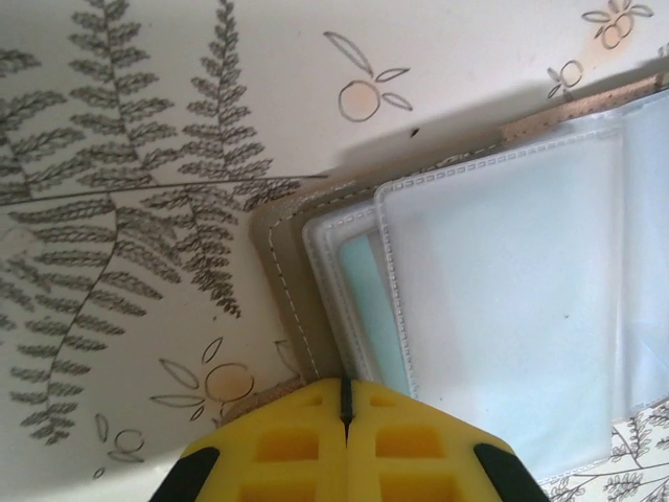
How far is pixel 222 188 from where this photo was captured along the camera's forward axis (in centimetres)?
7.8

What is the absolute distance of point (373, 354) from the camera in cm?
9.1

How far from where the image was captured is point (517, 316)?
97 mm

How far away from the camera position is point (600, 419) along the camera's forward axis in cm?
11.4

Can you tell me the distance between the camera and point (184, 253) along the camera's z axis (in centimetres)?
8.0

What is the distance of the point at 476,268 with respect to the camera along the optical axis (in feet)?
0.30

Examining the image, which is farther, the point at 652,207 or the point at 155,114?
the point at 652,207

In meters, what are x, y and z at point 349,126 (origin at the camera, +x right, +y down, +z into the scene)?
(0.002, -0.025, 0.082)

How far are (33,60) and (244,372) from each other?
0.07 meters

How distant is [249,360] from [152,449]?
0.03 meters

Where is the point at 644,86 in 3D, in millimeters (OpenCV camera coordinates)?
(76, -41, 100)

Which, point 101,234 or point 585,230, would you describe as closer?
point 101,234

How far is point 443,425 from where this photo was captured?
0.227ft

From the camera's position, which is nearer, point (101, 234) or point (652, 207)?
point (101, 234)

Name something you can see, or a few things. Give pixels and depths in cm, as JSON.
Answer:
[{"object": "pale teal sheet", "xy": [366, 293], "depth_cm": 8.6}]

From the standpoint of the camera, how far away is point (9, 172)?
2.67 inches

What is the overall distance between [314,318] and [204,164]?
0.04 meters

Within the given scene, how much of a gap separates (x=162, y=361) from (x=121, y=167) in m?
0.04
